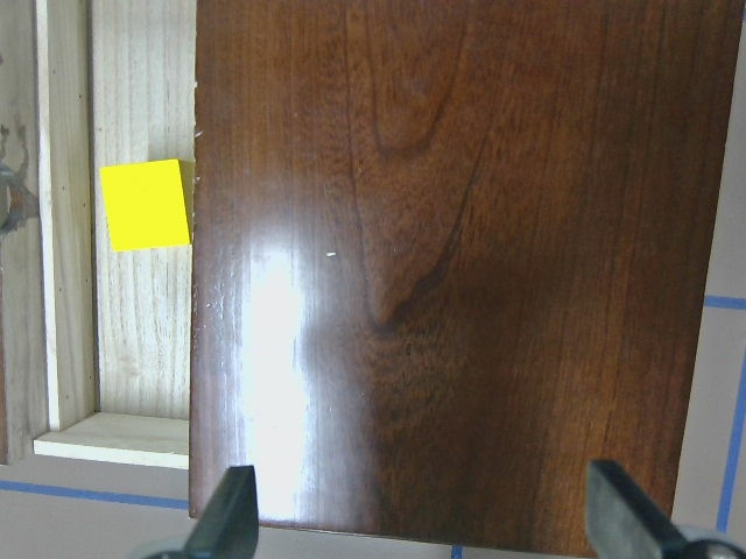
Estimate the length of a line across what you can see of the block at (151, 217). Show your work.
True size ≈ 5.1 cm
Endpoints: (146, 162), (154, 249)
Size in the image = sqrt((154 - 146)^2 + (249 - 162)^2) = 87 px
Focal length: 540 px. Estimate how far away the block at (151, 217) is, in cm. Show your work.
Distance = focal length * true size / size in the image = 540 * 5.1 / 87 = 31.7 cm
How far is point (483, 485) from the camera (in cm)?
28.7
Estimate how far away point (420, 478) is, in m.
0.288
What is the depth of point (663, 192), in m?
0.261
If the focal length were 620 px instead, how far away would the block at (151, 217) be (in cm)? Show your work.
Distance = focal length * true size / size in the image = 620 * 5.1 / 87 = 36.3 cm
